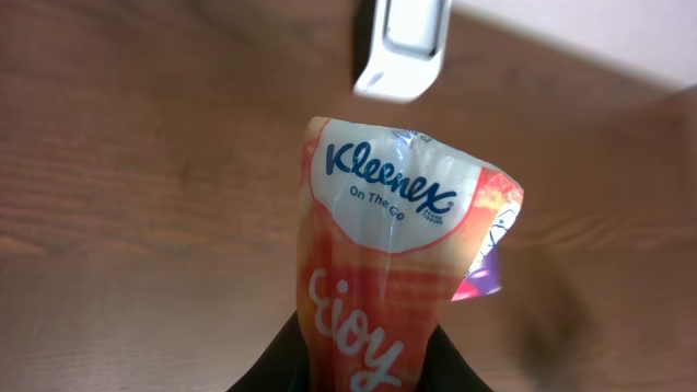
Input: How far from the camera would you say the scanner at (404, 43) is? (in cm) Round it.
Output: 37
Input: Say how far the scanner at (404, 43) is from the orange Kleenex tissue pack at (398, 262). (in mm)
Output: 355
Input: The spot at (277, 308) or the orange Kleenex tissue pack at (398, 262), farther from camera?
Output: spot at (277, 308)
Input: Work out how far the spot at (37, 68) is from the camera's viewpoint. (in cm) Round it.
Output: 29
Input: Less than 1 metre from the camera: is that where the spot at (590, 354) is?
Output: Yes.
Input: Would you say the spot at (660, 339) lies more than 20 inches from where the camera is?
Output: Yes.
